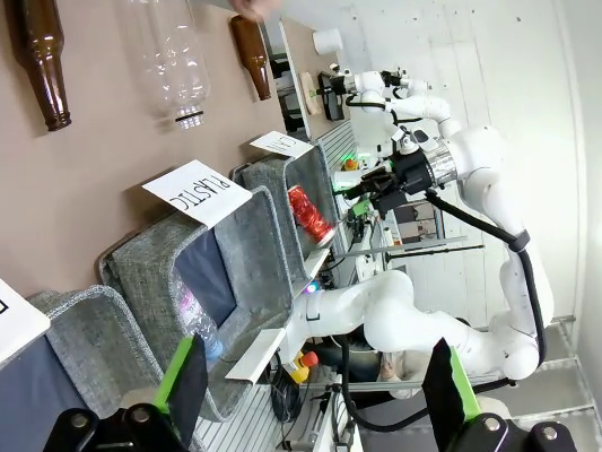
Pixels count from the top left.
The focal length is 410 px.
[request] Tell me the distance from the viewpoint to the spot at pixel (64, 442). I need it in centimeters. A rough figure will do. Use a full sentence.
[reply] The spot at pixel (64, 442) appears at a camera distance of 8cm.
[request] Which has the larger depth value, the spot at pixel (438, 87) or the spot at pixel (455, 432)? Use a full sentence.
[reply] Ranking the spot at pixel (438, 87) and the spot at pixel (455, 432) by depth, the farther comes out as the spot at pixel (438, 87).
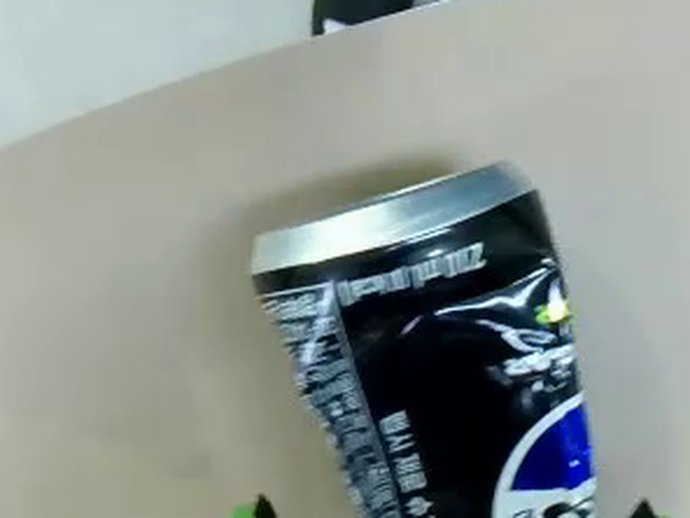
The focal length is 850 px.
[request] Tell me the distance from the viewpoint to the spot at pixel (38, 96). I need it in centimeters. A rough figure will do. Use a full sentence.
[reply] The spot at pixel (38, 96) appears at a camera distance of 105cm.
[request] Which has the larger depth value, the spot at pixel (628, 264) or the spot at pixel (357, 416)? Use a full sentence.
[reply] Ranking the spot at pixel (628, 264) and the spot at pixel (357, 416) by depth, the farther comes out as the spot at pixel (628, 264).
